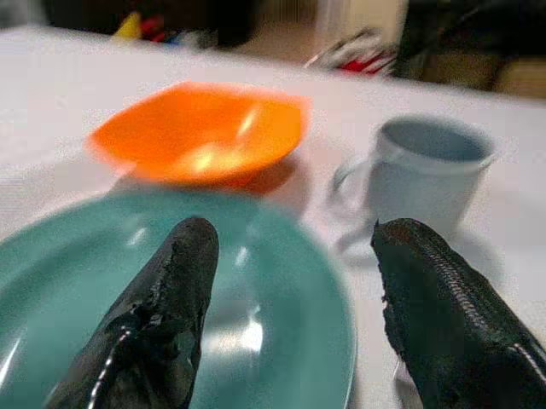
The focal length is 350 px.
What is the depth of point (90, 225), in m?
0.231
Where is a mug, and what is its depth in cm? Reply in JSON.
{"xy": [427, 162], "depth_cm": 21.3}
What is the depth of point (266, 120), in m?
0.350
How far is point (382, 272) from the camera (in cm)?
9.3
